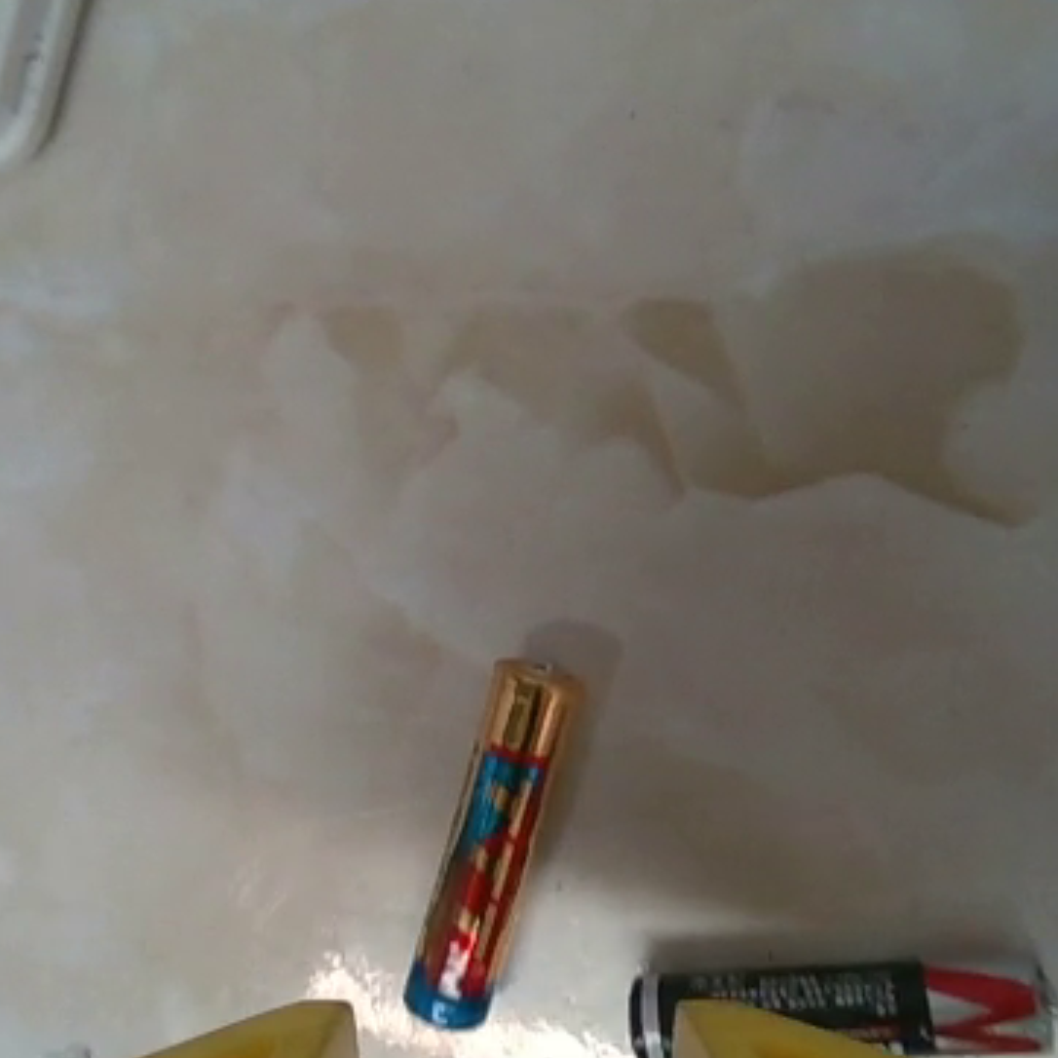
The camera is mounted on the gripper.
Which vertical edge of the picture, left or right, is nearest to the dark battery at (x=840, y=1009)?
right
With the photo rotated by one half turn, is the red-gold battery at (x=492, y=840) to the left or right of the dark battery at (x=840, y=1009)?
right
